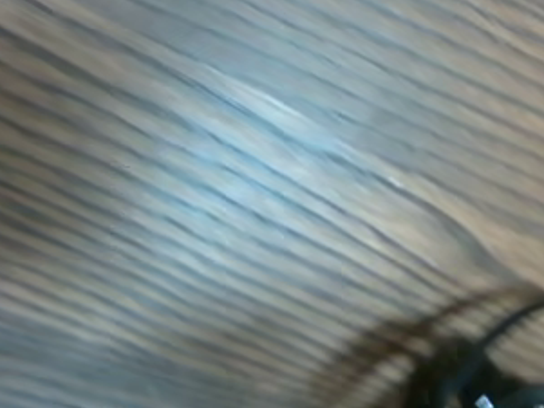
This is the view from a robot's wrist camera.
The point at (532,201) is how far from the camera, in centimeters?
18.0 centimeters

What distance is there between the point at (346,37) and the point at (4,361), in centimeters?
11.7 centimeters

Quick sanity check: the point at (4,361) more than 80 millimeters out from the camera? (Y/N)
Y

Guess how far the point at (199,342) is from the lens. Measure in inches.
6.1 inches

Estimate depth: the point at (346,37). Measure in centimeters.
16.0 centimeters

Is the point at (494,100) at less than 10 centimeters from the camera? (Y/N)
N

